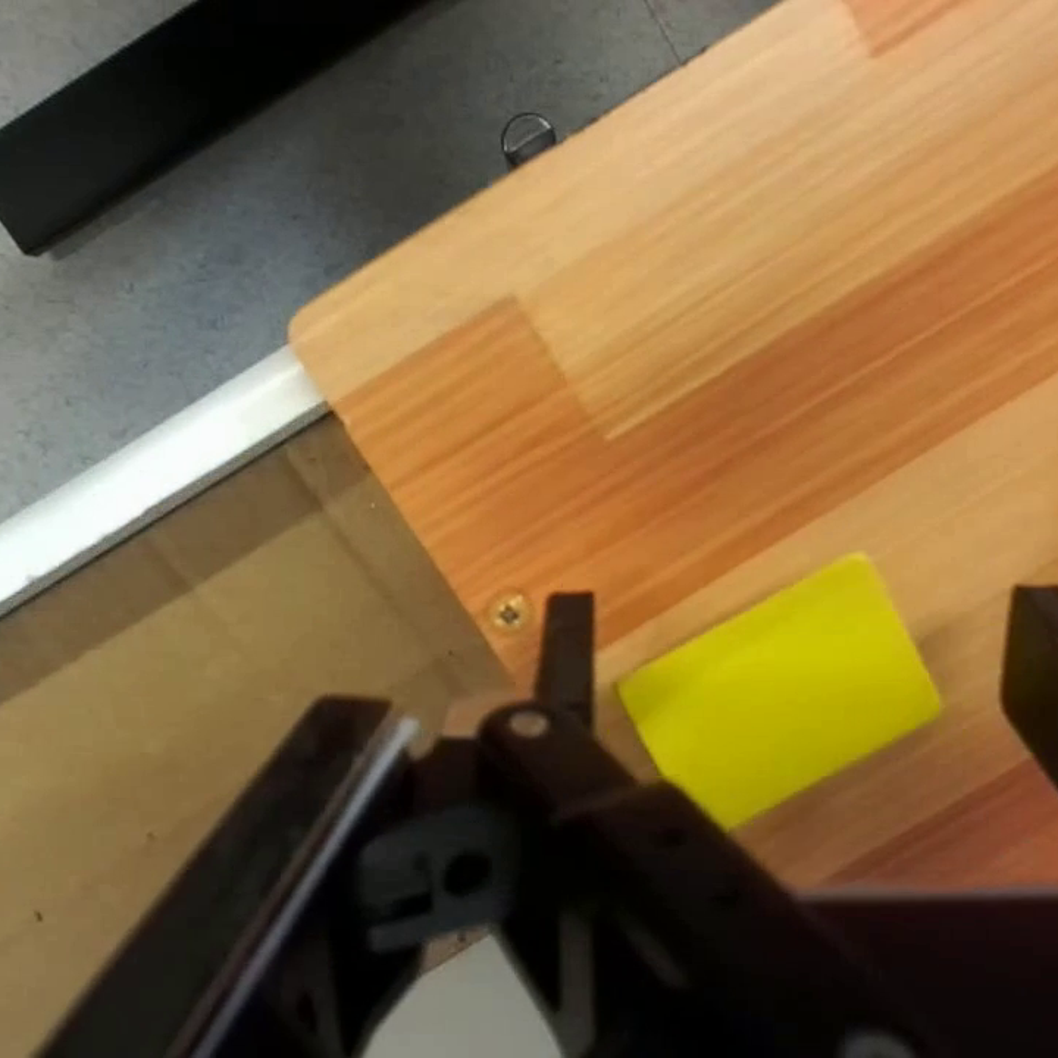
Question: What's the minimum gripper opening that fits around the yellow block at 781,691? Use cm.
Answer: Approximately 3cm.

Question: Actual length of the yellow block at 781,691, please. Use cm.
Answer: Approximately 5cm.

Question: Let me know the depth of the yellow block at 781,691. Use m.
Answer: Approximately 0.19m.

